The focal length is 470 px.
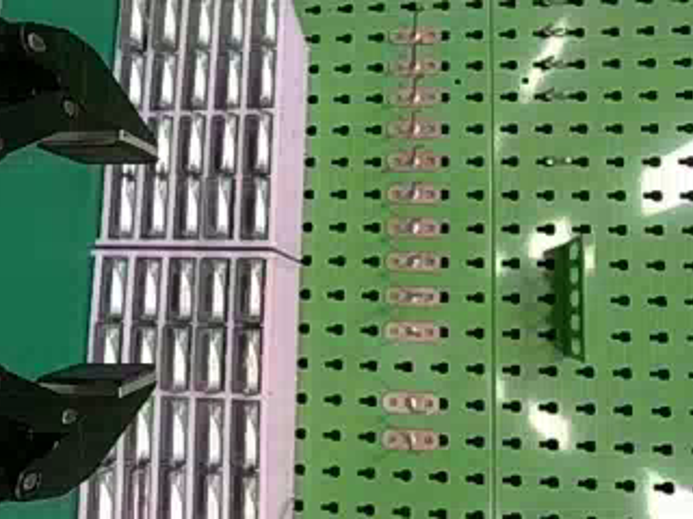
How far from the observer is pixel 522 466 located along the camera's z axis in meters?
0.632

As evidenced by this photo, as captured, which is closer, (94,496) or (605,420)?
(94,496)

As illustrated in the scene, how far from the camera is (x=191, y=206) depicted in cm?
56.0

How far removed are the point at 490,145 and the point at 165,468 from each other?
0.603m

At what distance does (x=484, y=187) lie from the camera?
681mm

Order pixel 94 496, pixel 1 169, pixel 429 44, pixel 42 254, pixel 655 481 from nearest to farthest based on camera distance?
pixel 1 169, pixel 42 254, pixel 94 496, pixel 655 481, pixel 429 44

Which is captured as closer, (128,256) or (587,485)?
(128,256)

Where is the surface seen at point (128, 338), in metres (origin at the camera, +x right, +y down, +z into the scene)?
(-0.253, 0.092, 0.547)

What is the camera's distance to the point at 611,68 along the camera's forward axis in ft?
2.269

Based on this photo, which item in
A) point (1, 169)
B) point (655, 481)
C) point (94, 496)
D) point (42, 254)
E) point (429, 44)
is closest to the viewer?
point (1, 169)

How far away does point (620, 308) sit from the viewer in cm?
63.8

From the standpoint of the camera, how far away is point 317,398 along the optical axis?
673 millimetres

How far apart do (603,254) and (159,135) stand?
0.616 meters

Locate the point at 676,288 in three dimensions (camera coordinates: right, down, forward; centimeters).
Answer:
(46.0, 4.1, 63.5)

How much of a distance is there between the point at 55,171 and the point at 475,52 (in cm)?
58.8

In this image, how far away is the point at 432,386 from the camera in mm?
658

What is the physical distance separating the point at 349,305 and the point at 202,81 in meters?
0.356

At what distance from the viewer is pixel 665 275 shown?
0.638 meters

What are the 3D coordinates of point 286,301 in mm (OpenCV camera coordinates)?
(-77, 55, 614)

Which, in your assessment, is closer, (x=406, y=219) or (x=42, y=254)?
(x=42, y=254)

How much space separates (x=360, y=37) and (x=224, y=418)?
1.919 ft

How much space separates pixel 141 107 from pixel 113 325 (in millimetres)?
271

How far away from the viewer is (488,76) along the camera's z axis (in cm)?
69.9
